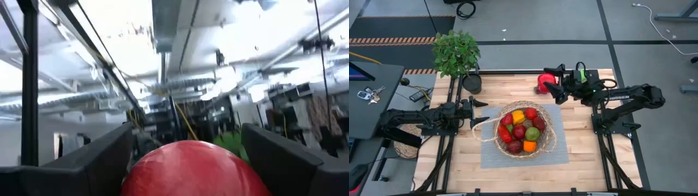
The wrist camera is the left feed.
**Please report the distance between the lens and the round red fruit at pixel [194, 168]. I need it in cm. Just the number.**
7.3

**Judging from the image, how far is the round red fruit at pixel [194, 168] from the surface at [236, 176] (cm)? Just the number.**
1.8

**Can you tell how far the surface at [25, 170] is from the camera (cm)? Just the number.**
3.7

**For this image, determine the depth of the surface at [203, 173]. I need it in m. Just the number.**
0.071

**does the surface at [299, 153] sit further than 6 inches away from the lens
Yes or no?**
no

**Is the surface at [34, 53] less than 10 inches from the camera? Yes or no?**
no

